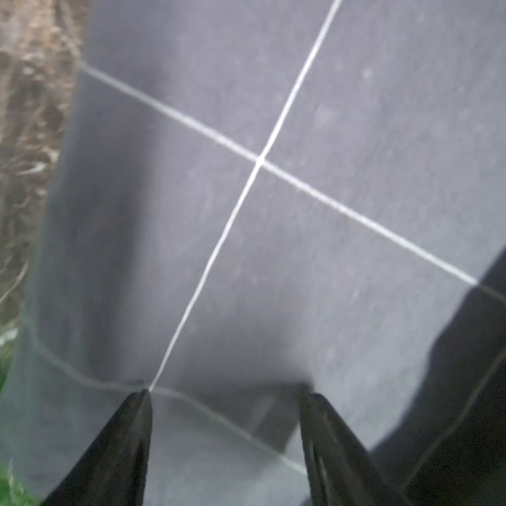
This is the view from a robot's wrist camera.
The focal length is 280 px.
[request] How much more must the gripper move forward for its fingers to be level with the cloth near (313, 219)?
[A] 2.7cm [B] 1.6cm
[reply] B
[request] With respect to the gripper, is the cloth near (313, 219) located on the left or on the right?
[A] left [B] right
[reply] B
[request] How much do I need to move up or down, in my own frame, to center the gripper on the cloth near (313, 219)?
[A] up by 5.7cm [B] down by 5.7cm
[reply] A
